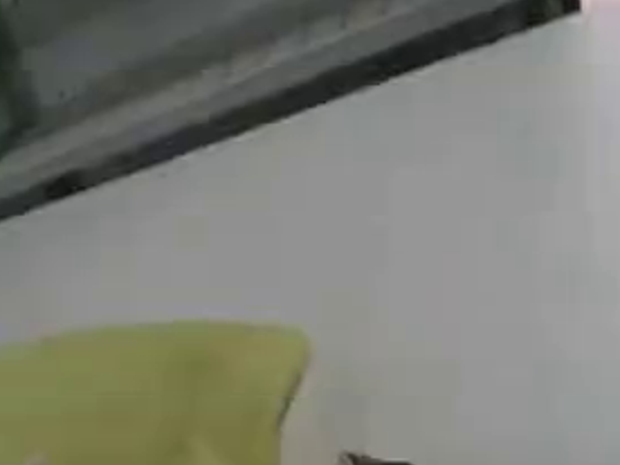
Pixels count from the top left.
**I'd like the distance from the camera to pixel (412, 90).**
Roughly 21.3 inches.

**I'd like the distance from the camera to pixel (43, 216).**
Roughly 25.2 inches.

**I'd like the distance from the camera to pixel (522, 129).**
Roughly 16.8 inches.

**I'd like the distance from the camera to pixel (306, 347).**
Roughly 12.3 inches.

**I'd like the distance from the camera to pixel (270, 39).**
Roughly 46.2 inches.

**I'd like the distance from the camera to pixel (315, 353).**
Roughly 12.3 inches.

